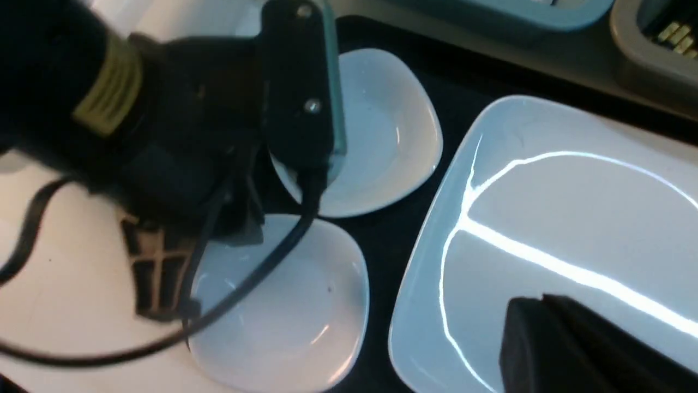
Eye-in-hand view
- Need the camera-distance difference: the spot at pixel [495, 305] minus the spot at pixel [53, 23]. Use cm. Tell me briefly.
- About 19.7 cm further away.
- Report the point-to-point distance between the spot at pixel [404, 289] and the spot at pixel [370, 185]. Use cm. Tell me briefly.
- The distance is about 8.4 cm.
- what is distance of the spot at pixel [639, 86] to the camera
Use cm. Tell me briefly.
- Somewhere near 35.7 cm.
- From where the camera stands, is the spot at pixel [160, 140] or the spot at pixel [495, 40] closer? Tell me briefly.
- the spot at pixel [160, 140]
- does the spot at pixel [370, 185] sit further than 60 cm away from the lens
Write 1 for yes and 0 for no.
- 0
